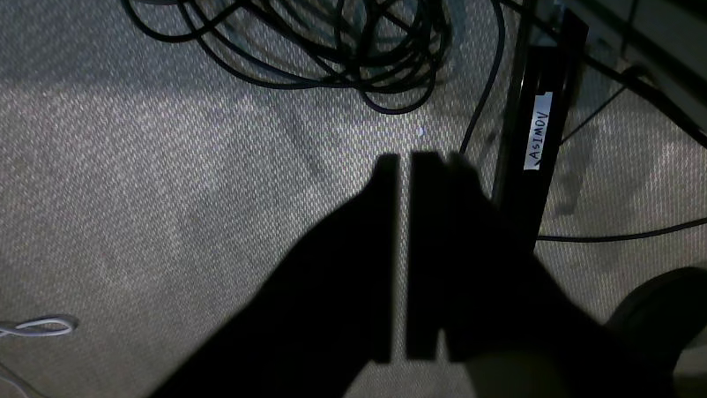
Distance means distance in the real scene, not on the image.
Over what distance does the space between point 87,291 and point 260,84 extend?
0.549 meters

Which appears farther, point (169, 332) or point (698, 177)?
point (169, 332)

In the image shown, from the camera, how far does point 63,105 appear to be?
74.9 centimetres

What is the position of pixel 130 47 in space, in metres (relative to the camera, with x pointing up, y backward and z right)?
(0.198, -0.689, -0.287)

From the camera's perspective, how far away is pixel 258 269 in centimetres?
86.4

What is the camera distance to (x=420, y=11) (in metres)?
0.595

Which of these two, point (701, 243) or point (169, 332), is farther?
point (169, 332)

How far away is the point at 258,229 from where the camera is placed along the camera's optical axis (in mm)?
819

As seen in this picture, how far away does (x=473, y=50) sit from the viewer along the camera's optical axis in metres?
0.617

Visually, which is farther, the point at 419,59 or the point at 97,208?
the point at 97,208

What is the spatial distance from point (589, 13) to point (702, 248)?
60.3 cm

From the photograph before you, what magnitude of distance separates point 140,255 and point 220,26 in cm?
44.0

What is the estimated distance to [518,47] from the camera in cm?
58.5

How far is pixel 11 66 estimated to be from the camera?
0.731 metres

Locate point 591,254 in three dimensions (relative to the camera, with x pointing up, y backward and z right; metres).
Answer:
(-0.096, -0.777, 0.413)

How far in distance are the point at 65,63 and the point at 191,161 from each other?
0.198 metres

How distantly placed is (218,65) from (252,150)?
12.6 cm

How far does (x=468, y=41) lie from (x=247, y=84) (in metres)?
0.303

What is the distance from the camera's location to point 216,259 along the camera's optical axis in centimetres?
86.7

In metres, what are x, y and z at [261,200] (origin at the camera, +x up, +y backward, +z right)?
(-0.004, -0.789, -0.141)

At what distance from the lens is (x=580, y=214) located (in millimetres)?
733
